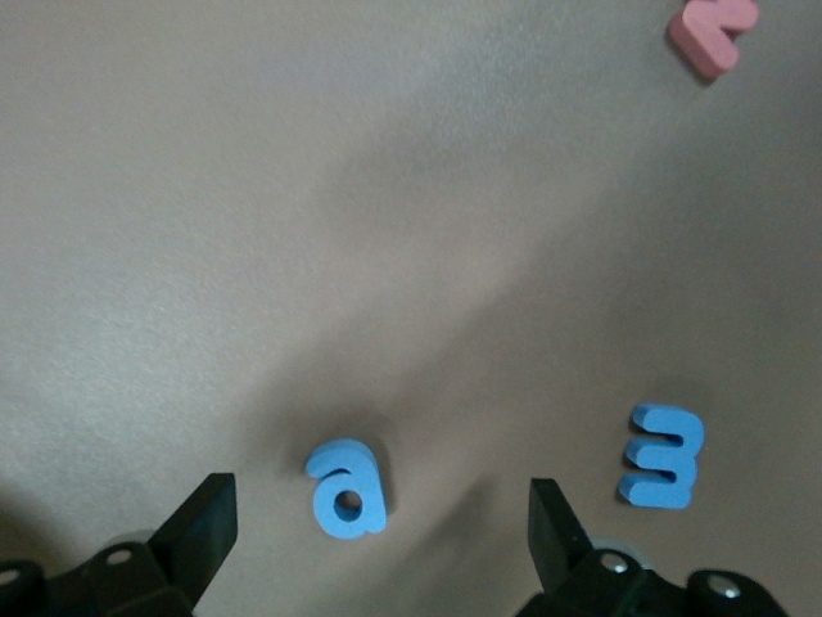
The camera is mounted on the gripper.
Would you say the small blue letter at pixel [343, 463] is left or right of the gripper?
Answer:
left
